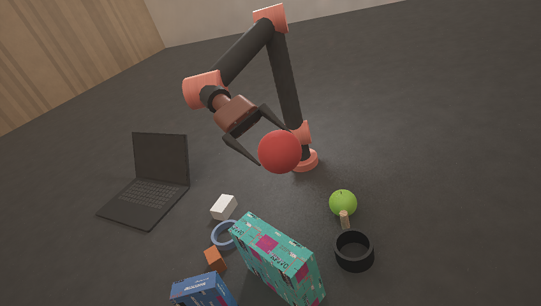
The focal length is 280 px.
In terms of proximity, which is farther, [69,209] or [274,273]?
[69,209]

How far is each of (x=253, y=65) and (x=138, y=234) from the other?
5.310 feet

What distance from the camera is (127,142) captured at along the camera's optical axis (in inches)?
64.58

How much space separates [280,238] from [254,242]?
0.058 m

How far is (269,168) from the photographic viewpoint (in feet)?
1.622

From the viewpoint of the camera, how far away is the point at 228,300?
574mm

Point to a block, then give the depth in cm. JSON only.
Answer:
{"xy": [215, 259], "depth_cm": 73.0}

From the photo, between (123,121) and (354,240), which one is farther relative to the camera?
(123,121)

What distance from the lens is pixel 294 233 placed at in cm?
79.5

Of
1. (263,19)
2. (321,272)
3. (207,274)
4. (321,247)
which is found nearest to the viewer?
(207,274)

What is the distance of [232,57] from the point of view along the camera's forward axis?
0.726m

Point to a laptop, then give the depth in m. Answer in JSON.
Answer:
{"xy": [152, 181], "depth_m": 1.198}

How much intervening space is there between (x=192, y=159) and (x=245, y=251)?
2.376ft

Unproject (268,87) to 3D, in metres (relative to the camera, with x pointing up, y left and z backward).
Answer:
(0.405, 0.014, -1.751)

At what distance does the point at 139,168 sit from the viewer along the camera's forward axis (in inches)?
48.82

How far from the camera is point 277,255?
0.563m

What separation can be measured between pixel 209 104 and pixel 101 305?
0.629m

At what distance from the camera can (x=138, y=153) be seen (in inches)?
48.39

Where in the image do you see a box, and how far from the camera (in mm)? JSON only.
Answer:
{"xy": [279, 261], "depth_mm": 552}

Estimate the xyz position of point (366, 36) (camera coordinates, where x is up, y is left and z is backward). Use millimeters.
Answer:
(846, -698, -2053)
